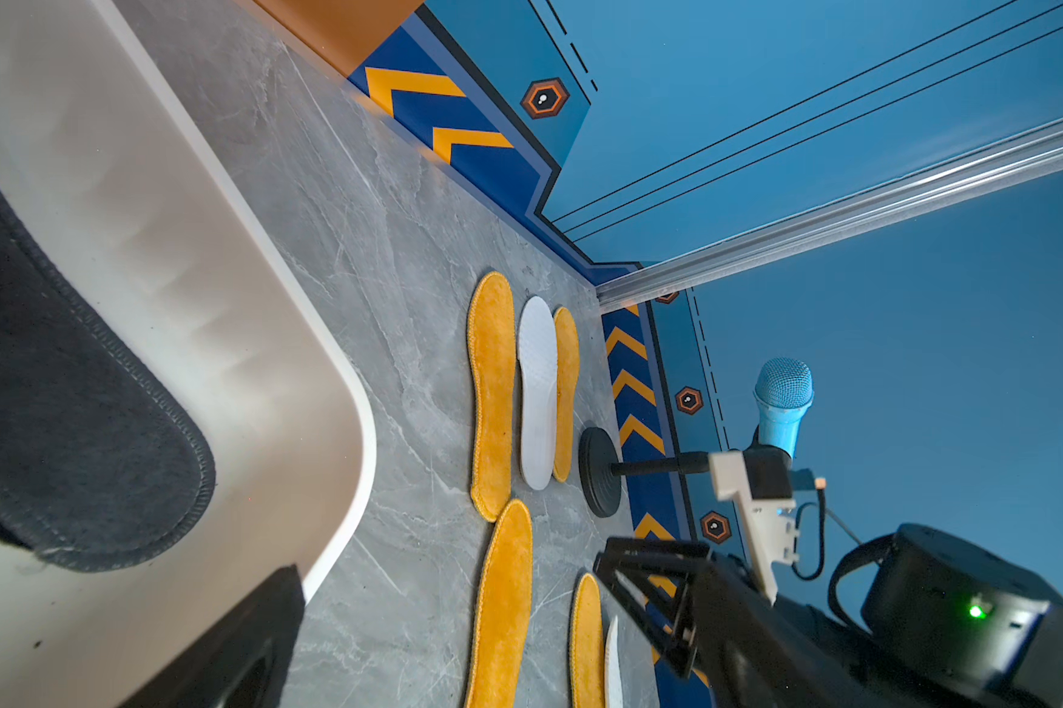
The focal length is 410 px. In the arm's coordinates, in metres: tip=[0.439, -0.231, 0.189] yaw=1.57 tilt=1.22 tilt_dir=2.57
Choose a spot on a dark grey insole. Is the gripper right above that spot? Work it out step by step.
Dark grey insole: pixel (59, 410)
Where the gripper would land: (215, 579)
Offset right in the image ≈ -0.064 m
Offset up in the image ≈ 0.052 m
Image right, in the arm's axes = (cos(yaw), sin(yaw)) = (cos(1.57), sin(1.57)) = (0.001, 1.000)
Image up, in the arm's axes = (-sin(yaw), cos(yaw)) = (-1.000, 0.001)
Move = offset right × image right + offset up × image up = -0.064 × (0.001, 1.000) + 0.052 × (-1.000, 0.001) = (-0.052, -0.064) m
New position = tip + move = (0.439, -0.231) + (-0.052, -0.064) = (0.387, -0.295) m
Distance to move = √((-0.052)² + (-0.064)²) = 0.082 m
Lined up (within 0.02 m)? 0.082 ≥ 0.02, so no
